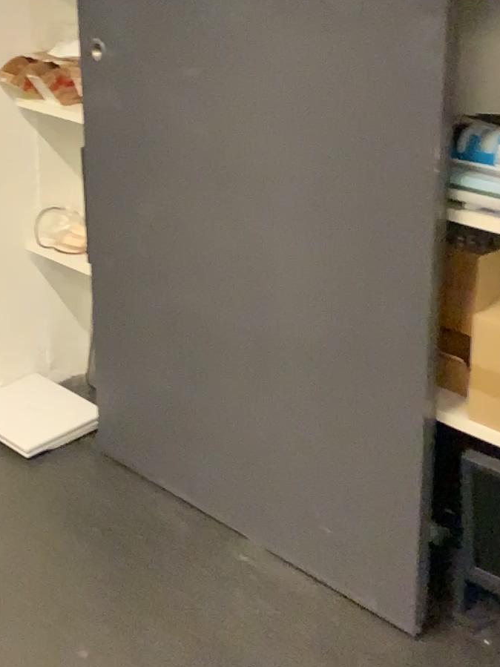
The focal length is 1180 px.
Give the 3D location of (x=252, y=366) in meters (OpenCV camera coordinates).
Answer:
(0.01, 0.07, 2.51)

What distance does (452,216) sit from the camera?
2.14 metres

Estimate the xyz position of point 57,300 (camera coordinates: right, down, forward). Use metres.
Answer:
(-0.55, -0.10, 3.38)

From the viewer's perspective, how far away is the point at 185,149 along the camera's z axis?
2477 millimetres

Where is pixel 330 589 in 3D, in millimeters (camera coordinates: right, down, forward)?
(166, 530, 2509)

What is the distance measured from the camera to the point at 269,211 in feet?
7.68

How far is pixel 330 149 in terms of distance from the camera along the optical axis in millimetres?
2175

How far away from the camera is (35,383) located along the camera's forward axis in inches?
131

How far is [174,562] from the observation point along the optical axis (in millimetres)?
2626

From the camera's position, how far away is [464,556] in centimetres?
239

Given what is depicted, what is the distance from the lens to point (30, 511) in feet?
9.20

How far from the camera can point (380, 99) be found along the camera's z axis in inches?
81.0
